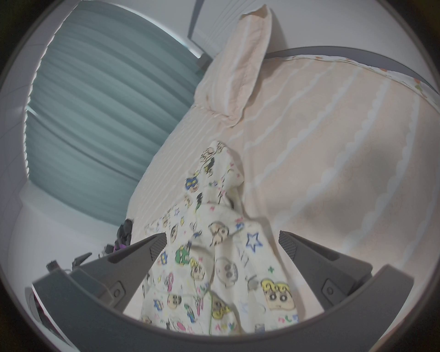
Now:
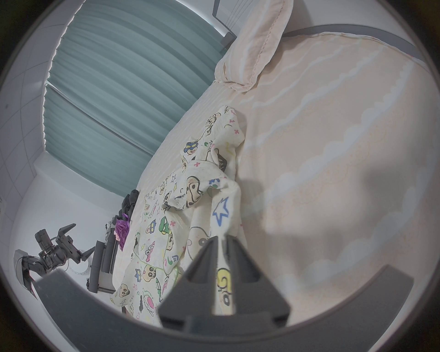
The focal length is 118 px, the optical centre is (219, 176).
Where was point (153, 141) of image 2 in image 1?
[137, 166]
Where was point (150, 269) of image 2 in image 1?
[174, 297]
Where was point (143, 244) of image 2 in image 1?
[158, 276]
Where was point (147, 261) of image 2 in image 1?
[168, 291]
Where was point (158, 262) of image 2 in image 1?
[185, 290]
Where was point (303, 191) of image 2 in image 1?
[295, 223]
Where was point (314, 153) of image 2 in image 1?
[300, 194]
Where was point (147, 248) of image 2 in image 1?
[164, 279]
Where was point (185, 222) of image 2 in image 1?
[210, 255]
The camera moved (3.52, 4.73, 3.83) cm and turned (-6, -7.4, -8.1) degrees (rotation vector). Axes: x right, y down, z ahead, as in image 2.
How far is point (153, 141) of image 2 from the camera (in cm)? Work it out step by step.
Match in image 1: (137, 166)
Lens distortion: too large to triangulate
Depth ≈ 151.9 cm
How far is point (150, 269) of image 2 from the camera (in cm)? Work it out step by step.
Match in image 1: (174, 297)
Lens distortion: too large to triangulate
Depth ≈ 19.1 cm
